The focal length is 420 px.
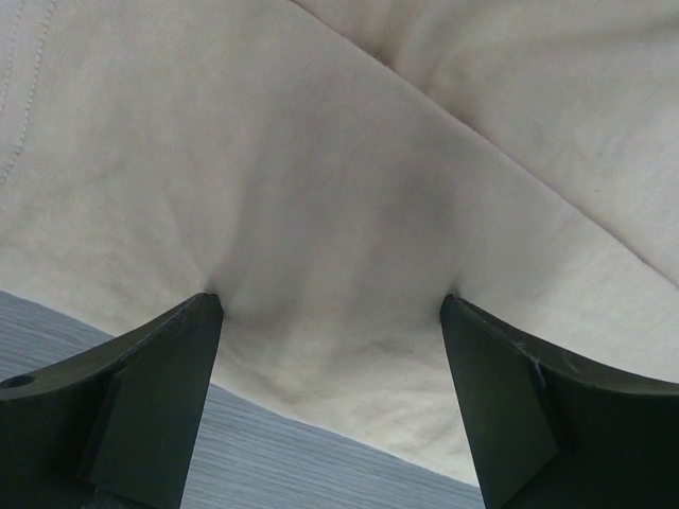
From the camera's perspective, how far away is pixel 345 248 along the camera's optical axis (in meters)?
0.144

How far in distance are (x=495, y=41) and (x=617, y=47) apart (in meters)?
0.036

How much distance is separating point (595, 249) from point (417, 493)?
13.0 centimetres

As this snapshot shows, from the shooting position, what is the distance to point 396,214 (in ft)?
0.458

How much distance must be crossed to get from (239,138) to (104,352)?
2.90 inches

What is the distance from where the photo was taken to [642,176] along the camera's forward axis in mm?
134

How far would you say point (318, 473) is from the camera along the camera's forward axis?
0.184 m

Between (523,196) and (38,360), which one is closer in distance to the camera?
(523,196)

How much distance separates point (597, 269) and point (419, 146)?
0.078m

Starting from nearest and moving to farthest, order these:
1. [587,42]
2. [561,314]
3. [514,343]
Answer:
[514,343] < [587,42] < [561,314]

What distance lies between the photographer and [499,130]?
130 millimetres

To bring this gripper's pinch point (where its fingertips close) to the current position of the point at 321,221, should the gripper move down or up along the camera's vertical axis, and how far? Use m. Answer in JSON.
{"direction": "up", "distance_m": 0.030}

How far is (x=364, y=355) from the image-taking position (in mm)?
159

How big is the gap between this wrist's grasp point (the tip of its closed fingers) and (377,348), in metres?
0.025

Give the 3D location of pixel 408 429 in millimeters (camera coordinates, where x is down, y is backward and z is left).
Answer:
(72, -172, -28)

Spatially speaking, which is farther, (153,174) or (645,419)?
(153,174)

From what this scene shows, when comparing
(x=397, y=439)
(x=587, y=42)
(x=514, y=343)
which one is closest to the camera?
(x=514, y=343)

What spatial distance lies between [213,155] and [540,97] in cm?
10.3

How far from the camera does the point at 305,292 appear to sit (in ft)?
0.492

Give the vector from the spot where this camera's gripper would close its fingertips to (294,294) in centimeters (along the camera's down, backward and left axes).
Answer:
(-0.5, -0.1, 1.3)

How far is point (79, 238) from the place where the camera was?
14.4 centimetres

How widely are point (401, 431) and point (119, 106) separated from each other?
0.158m

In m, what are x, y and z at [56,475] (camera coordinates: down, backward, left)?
(0.034, -0.065, 0.045)

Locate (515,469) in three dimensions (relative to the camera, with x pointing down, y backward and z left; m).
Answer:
(0.047, -0.091, -0.038)

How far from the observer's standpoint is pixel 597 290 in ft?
0.486

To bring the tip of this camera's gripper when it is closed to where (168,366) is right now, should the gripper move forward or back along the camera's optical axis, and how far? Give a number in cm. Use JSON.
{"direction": "back", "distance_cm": 4.7}

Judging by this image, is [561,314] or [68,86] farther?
[561,314]
